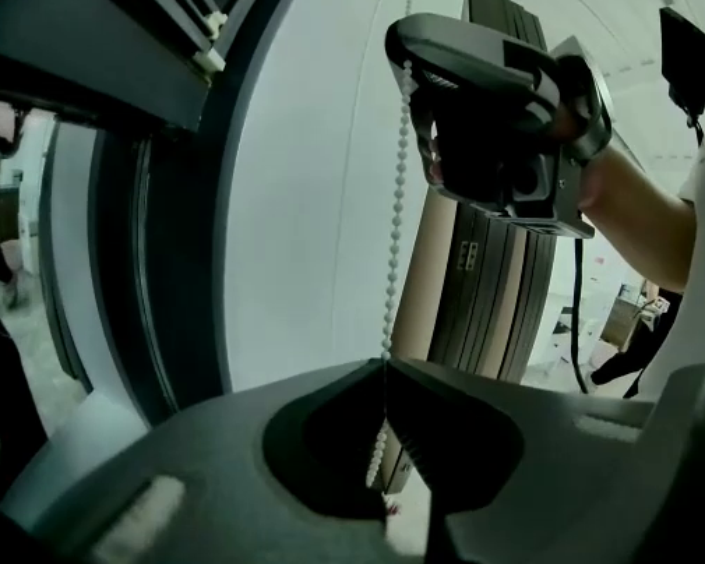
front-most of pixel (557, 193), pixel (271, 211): pixel (557, 193)
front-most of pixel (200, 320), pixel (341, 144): pixel (341, 144)
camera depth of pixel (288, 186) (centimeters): 23.6
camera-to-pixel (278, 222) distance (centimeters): 25.0
